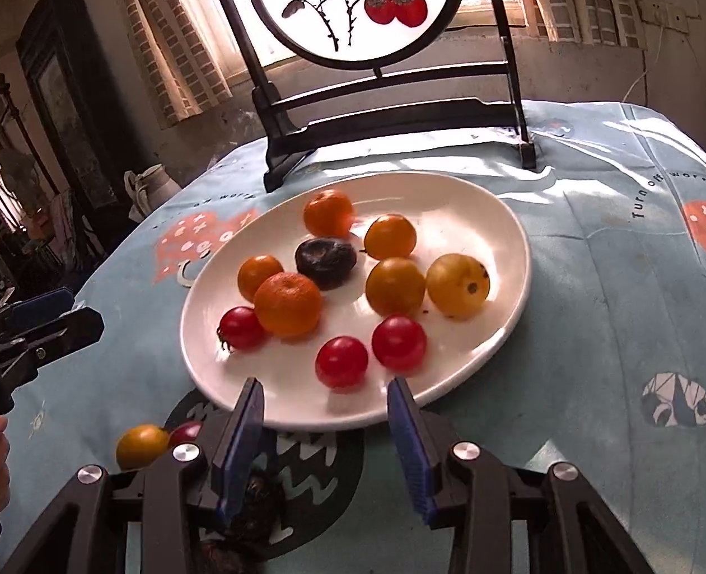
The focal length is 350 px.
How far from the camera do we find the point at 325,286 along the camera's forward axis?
255 millimetres

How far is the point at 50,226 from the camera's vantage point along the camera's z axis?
6.116 feet

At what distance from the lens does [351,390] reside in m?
0.18

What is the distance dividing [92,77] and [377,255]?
65.63 inches

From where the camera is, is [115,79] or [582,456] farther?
[115,79]

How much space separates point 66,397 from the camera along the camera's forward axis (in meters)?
0.25

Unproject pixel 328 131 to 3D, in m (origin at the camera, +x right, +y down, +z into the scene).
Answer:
(-0.033, -0.223, 0.459)

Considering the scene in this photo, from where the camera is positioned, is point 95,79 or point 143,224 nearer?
point 143,224

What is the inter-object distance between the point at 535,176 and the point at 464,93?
734 mm

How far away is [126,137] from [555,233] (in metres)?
1.71

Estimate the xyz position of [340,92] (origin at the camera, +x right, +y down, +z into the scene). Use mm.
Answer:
(-13, -262, 412)

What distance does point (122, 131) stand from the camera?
121.7 centimetres

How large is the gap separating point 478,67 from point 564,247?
26.0cm

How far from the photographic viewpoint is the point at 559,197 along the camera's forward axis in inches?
10.64

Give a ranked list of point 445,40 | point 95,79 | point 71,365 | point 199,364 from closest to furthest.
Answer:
point 199,364 → point 71,365 → point 445,40 → point 95,79

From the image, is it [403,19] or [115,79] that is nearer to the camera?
[403,19]

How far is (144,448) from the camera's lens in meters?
0.16

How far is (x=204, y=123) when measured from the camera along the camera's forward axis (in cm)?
119.4

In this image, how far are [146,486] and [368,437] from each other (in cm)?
12.9

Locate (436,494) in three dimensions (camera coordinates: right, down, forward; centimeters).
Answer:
(2.0, 4.7, 6.7)

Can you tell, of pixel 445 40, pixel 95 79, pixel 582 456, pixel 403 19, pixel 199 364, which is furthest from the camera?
pixel 95 79

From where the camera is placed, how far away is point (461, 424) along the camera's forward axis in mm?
159

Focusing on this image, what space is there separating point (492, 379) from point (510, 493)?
112mm
